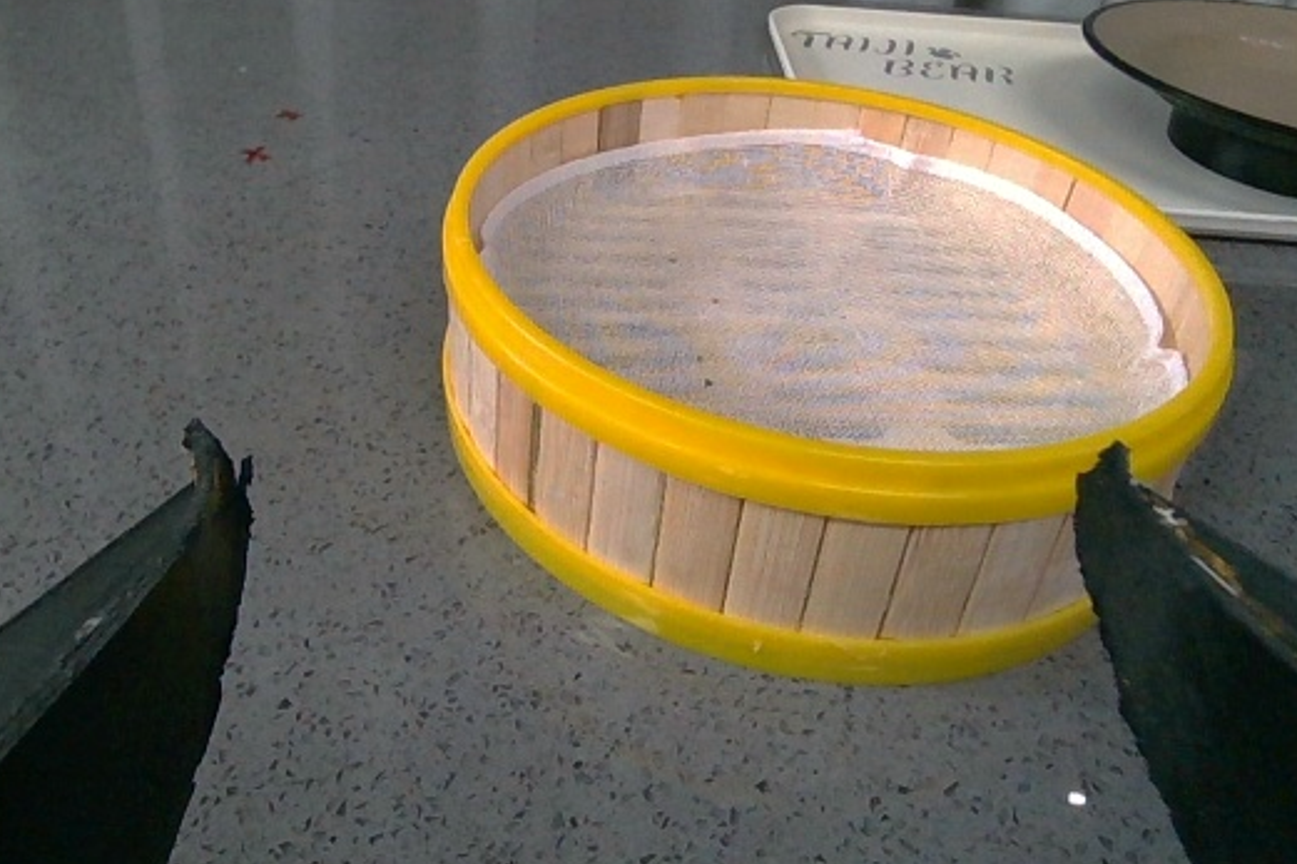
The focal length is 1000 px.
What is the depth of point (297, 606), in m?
0.24
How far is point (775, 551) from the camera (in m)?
0.21
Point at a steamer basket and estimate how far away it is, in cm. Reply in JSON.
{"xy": [772, 551], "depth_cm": 21.6}
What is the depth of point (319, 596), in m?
0.25
